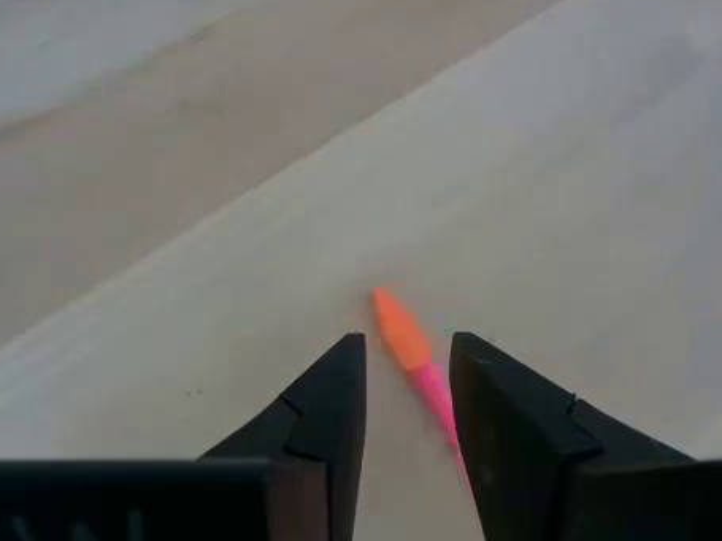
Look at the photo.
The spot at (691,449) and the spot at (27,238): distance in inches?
Between the spot at (691,449) and the spot at (27,238), the distance is 8.1 inches.
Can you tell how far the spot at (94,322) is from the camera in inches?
The image puts the spot at (94,322) at a depth of 5.3 inches.
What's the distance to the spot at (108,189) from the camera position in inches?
Judging by eye, the spot at (108,189) is 5.5 inches from the camera.
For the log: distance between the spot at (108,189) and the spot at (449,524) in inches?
The distance separating the spot at (108,189) and the spot at (449,524) is roughly 5.2 inches.
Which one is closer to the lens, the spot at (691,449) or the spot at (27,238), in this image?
Of the spot at (691,449) and the spot at (27,238), the shallower in depth is the spot at (27,238).
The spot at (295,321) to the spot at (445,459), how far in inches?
The Euclidean distance from the spot at (295,321) to the spot at (445,459) measures 2.3 inches.
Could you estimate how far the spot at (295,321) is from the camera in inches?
The spot at (295,321) appears at a camera distance of 5.7 inches.
